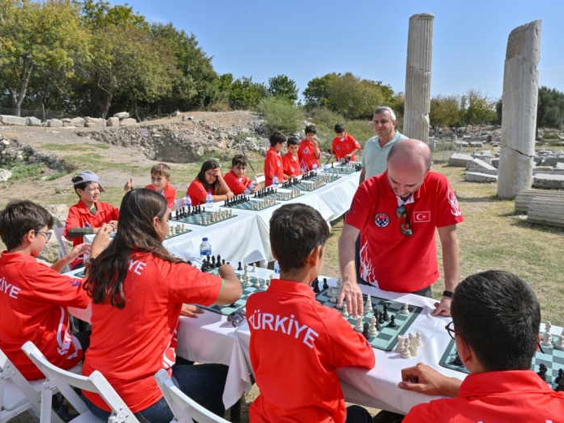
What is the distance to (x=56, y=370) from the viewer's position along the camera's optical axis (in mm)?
2192

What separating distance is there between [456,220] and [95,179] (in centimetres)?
395

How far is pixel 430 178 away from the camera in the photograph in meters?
3.11

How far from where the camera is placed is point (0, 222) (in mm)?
2785

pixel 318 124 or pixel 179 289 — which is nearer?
pixel 179 289

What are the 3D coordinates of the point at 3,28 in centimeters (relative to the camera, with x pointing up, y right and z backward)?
(1074, -1636, -2464)

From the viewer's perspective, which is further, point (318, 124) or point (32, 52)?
point (318, 124)

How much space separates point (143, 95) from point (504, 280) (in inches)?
1367

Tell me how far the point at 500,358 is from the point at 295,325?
2.70 feet

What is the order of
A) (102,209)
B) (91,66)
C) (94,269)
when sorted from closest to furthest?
(94,269)
(102,209)
(91,66)

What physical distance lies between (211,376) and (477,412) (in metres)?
1.74

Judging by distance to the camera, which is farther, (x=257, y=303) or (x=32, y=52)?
(x=32, y=52)

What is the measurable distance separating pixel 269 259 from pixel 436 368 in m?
4.43

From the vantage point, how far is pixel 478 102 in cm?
4411

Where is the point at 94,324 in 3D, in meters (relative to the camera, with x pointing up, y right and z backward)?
(-0.65, -1.09, -2.43)

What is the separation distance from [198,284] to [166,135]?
82.0 ft

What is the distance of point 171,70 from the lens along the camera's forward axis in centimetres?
3393

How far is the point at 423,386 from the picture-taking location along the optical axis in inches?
77.0

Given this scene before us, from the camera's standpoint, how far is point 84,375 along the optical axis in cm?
246

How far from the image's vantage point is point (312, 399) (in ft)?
6.22

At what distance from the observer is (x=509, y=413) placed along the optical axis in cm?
129

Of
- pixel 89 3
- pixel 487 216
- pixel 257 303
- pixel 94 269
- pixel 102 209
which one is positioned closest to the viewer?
pixel 257 303

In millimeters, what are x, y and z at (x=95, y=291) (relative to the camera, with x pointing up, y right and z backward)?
(-441, -1027, -2317)
